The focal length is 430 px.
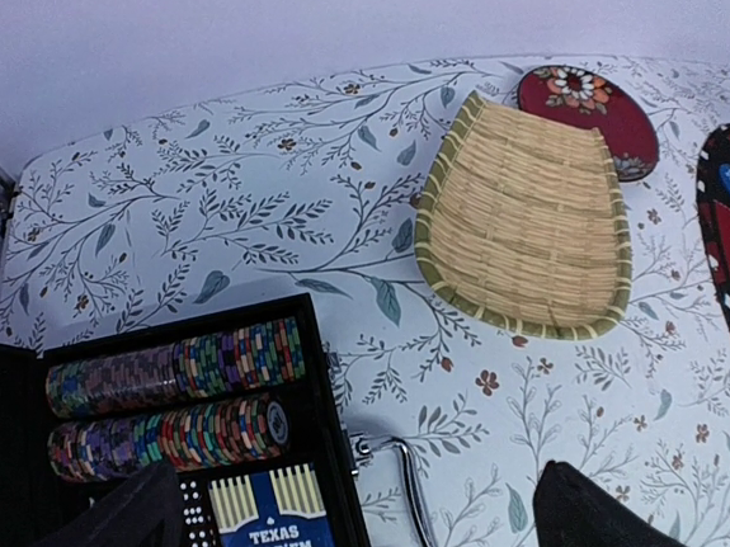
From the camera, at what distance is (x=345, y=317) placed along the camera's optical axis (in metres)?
0.300

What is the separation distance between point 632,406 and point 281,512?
0.842 feet

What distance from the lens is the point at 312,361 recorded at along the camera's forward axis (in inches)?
9.93

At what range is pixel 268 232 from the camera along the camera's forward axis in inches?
12.90

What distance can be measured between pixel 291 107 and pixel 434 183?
0.171 m

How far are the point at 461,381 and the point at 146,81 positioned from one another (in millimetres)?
380

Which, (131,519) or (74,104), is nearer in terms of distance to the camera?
(131,519)

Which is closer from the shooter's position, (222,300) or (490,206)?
(222,300)

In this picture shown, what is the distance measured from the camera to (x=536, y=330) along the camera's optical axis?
0.263 m

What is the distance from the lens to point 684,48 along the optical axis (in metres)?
0.446

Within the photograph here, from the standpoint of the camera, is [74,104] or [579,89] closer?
[74,104]

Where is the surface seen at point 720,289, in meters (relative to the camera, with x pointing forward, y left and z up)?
(0.310, -0.331, -0.015)

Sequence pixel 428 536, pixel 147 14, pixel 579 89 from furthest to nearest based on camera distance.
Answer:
pixel 579 89, pixel 147 14, pixel 428 536

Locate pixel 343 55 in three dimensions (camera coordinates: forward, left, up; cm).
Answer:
(39.1, 2.1, 21.6)

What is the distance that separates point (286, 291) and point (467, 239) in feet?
0.452

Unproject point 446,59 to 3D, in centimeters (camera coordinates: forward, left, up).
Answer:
(42.1, -8.8, 23.0)

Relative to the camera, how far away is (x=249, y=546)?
0.210m

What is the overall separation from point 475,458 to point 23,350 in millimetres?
321

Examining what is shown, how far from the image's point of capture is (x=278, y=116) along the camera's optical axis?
1.249ft

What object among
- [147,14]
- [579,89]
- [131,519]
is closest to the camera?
[131,519]

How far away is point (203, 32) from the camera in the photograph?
325 mm

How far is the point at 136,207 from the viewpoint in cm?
33.8

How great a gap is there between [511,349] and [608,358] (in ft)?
0.268
